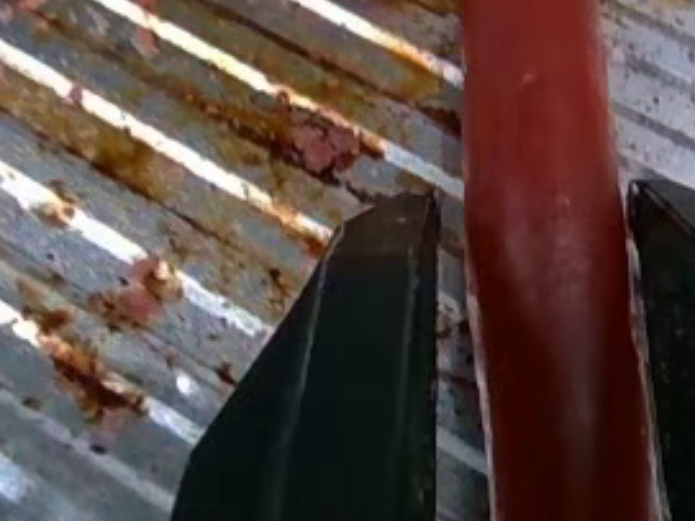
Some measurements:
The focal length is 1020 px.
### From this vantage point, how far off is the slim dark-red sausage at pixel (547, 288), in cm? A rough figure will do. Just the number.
10

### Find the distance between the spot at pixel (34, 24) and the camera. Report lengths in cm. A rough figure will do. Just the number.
13

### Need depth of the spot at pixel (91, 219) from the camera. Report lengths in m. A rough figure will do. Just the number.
0.12

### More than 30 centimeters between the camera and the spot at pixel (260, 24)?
no

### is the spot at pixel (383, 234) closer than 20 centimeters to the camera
yes

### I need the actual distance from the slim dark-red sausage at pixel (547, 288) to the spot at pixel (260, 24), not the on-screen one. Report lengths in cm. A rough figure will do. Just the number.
6

